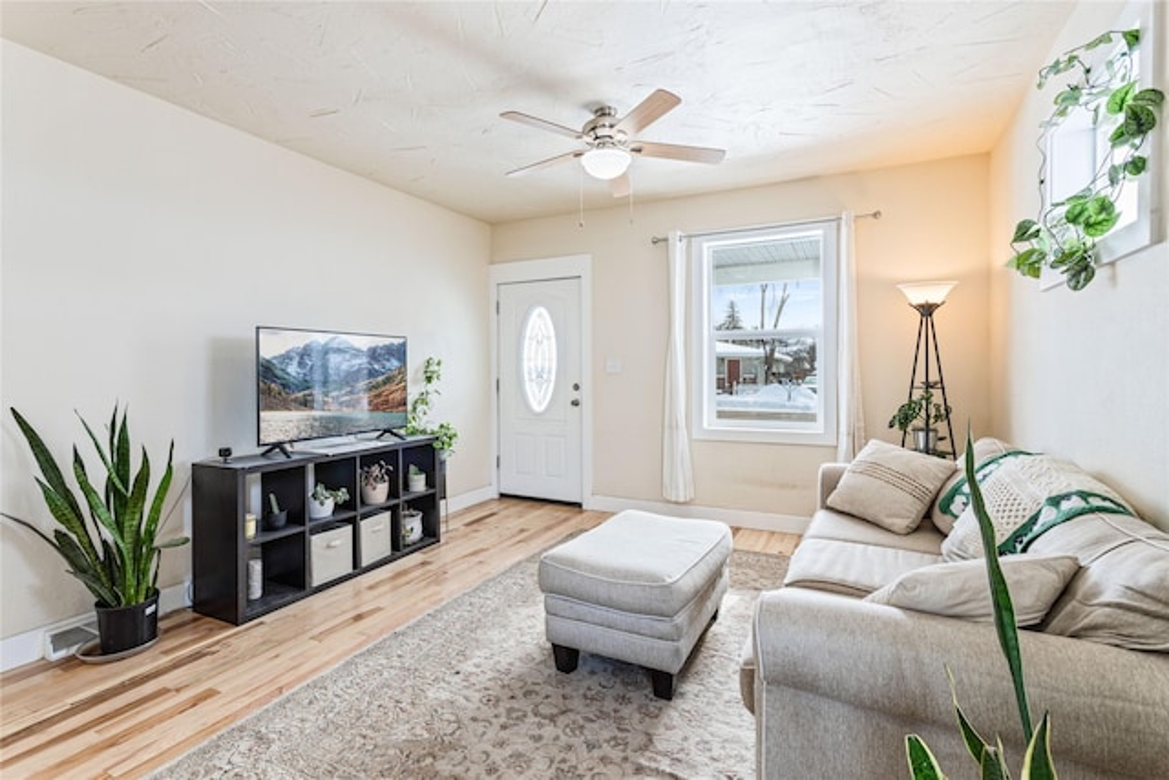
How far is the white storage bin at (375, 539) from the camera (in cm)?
334.6
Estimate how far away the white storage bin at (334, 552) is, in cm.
304.3
